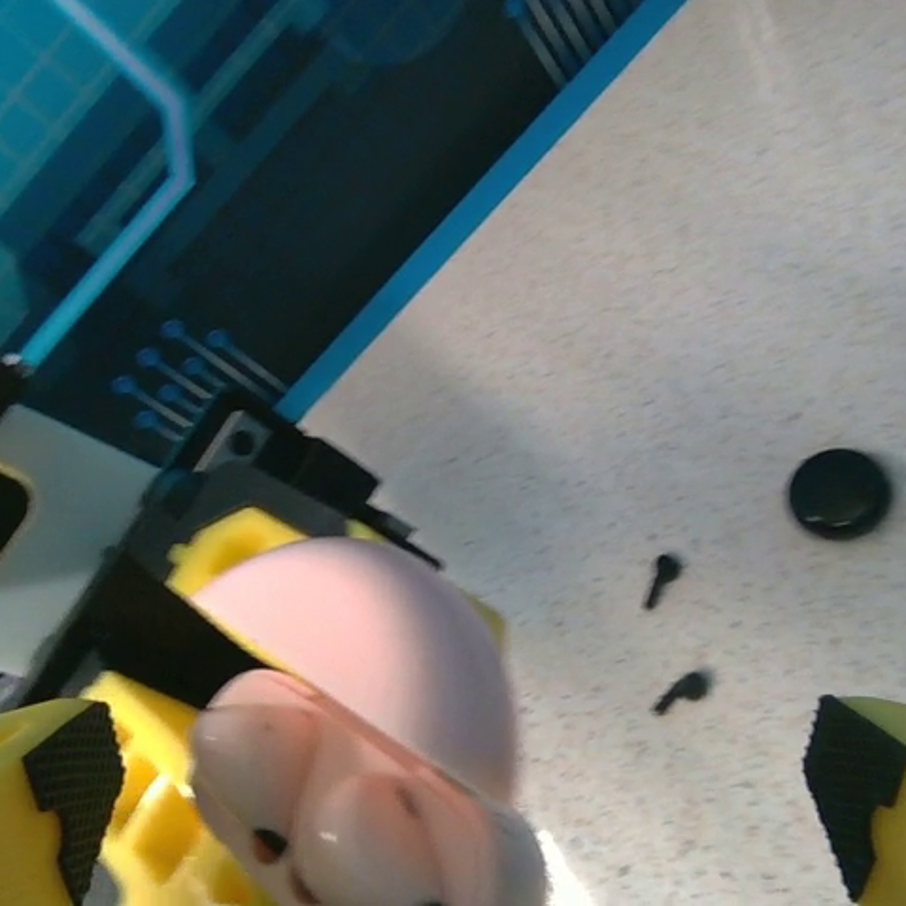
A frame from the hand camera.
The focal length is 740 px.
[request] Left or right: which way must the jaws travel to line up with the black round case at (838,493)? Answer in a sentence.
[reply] With the gripper as reference, the black round case at (838,493) sits to the right.
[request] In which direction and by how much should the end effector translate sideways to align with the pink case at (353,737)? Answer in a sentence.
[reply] To be in line with the pink case at (353,737), the fingertips should slide 1.2 centimeters left.
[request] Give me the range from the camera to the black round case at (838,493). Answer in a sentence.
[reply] The distance between the lens and the black round case at (838,493) is 36.2 centimeters.
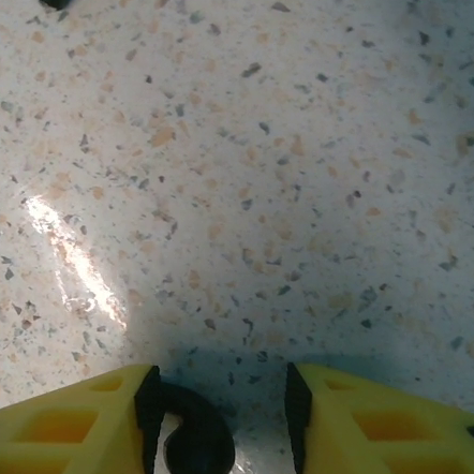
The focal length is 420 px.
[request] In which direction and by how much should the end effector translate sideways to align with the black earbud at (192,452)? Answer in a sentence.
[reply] To be in line with the black earbud at (192,452), the fingertips should slide 0.6 centimeters left.
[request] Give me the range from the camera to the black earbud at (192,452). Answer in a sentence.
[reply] The distance between the lens and the black earbud at (192,452) is 9.2 centimeters.
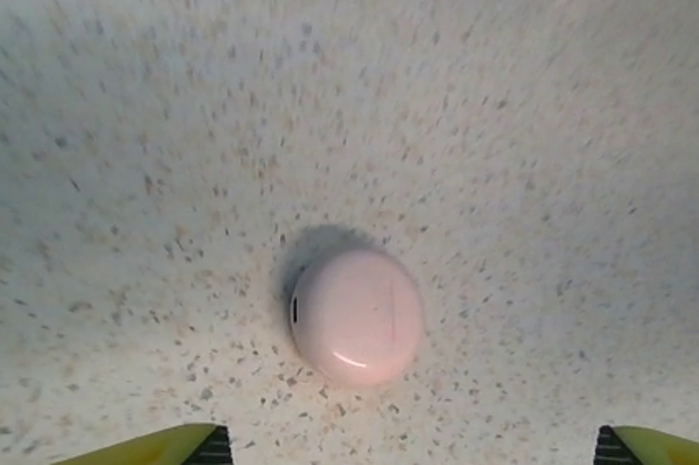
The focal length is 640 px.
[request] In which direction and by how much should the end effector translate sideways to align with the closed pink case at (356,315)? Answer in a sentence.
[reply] To be in line with the closed pink case, the fingertips should slide 1.9 centimeters left.
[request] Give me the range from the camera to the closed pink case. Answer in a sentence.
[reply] The distance between the lens and the closed pink case is 21.8 centimeters.
